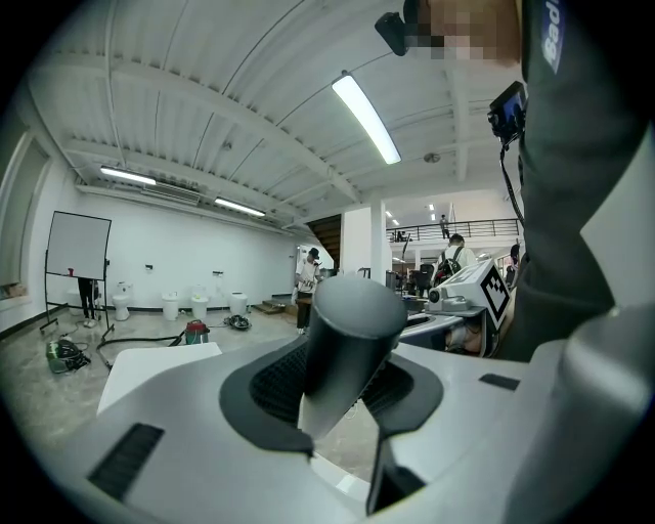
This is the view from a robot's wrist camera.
I wonder if the spot at (411, 307) is further away from the camera than the spot at (348, 126). Return a boolean.
=> true
How far is the spot at (314, 211) from where the picture was taken?
=> about 3.96 m
Find the real distance, not the image one, between the spot at (411, 307) and the spot at (380, 227).
=> about 1.55 m
How much is the distance from the spot at (252, 282) to the spot at (314, 211)?
=> about 2.99 m
Along the viewing direction, how far away is the spot at (211, 262)?
=> about 3.70 m
